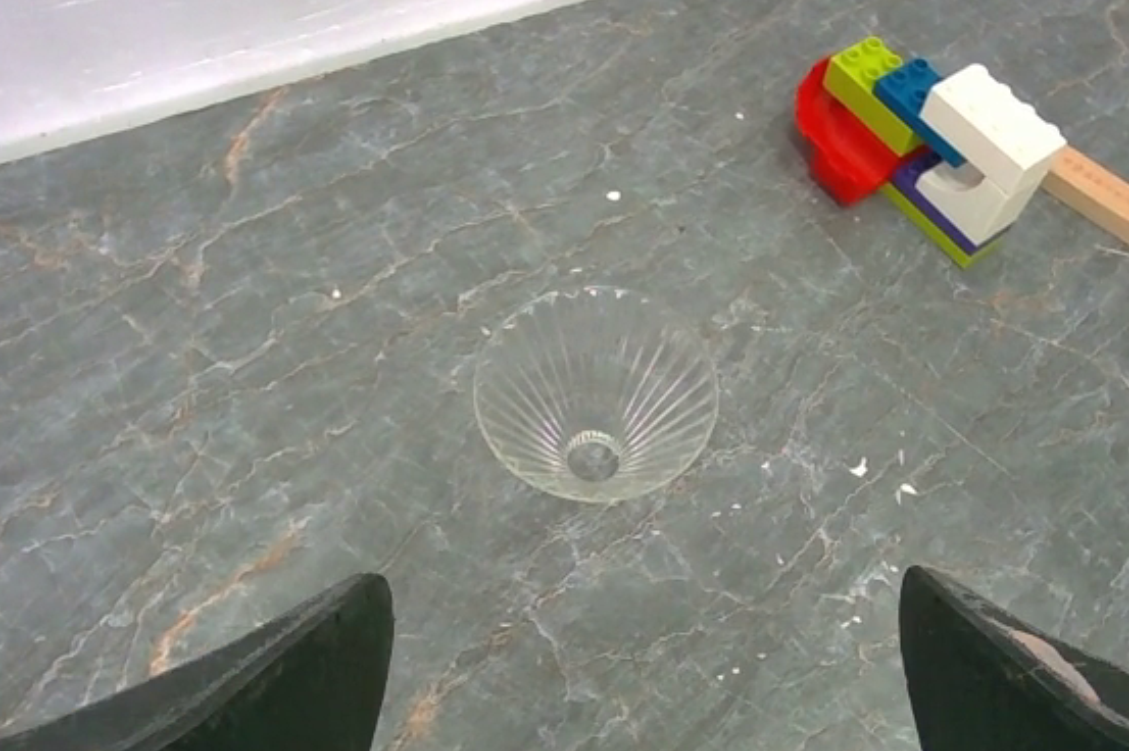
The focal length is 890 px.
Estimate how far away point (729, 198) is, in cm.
49.3
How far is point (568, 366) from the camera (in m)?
0.401
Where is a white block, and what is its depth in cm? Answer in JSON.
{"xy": [1009, 141], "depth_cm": 42.1}
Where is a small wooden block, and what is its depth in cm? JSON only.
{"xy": [1093, 192], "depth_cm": 49.8}
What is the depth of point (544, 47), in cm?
53.1
